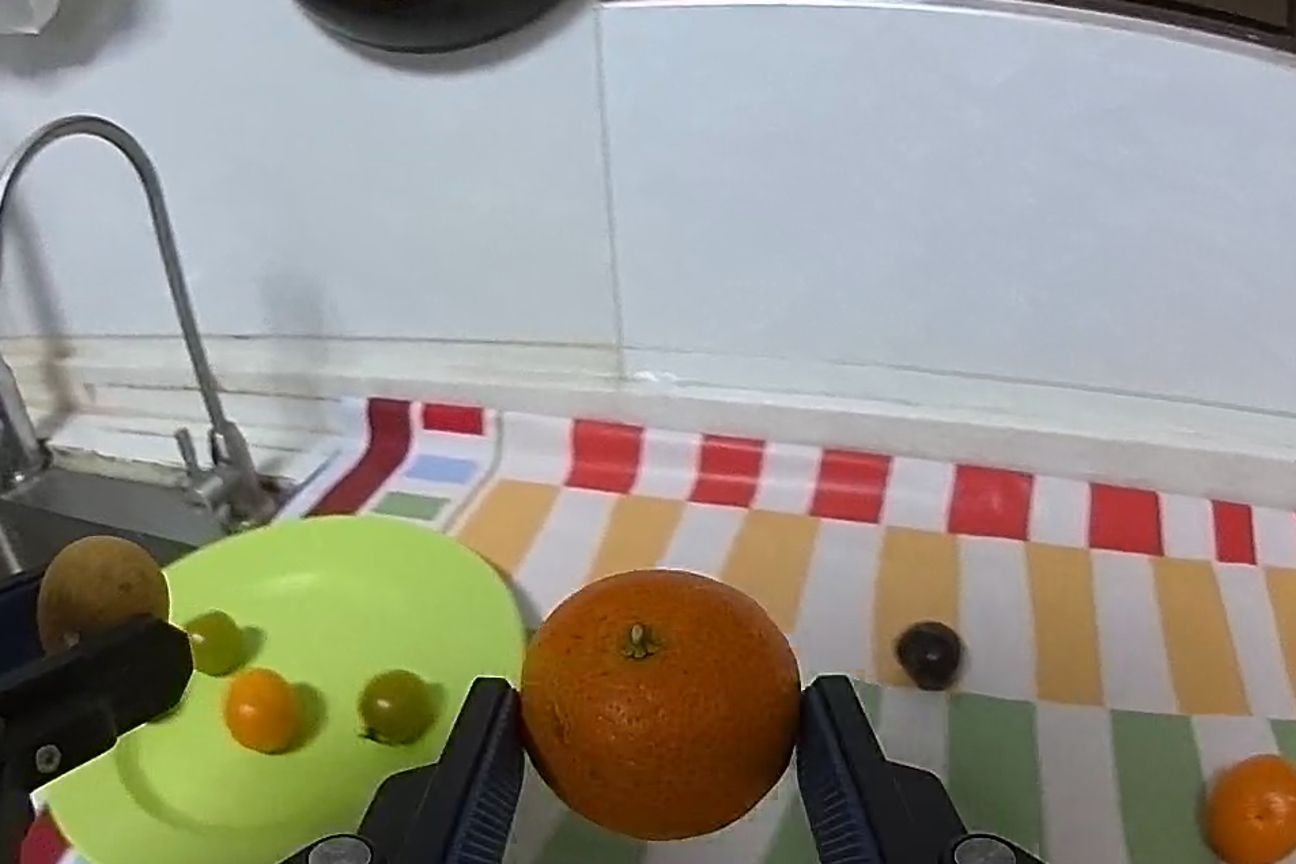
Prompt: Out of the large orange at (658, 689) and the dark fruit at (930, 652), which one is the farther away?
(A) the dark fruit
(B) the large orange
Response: (A)

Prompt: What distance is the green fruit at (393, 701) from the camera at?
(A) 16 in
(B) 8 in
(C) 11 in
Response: (C)

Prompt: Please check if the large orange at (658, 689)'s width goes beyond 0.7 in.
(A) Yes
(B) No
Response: (A)

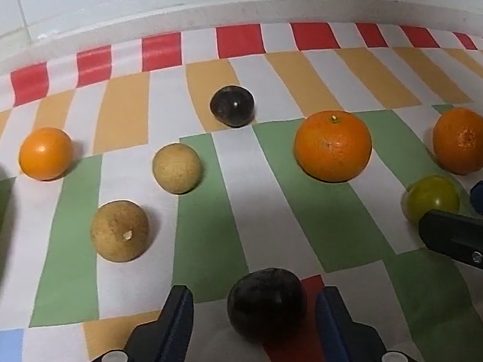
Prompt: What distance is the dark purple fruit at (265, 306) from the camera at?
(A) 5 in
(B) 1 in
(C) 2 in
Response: (A)

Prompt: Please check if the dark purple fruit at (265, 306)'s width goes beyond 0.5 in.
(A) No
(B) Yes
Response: (B)

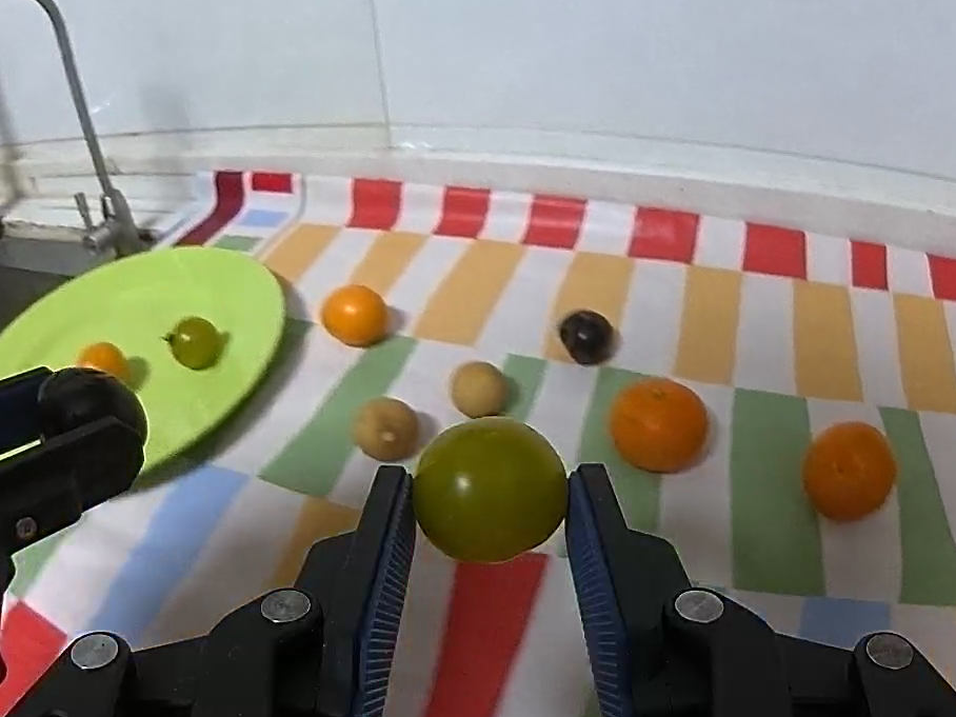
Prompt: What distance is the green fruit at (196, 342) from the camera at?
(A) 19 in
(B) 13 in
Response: (B)

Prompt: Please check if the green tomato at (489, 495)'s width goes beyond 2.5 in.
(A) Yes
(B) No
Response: (B)

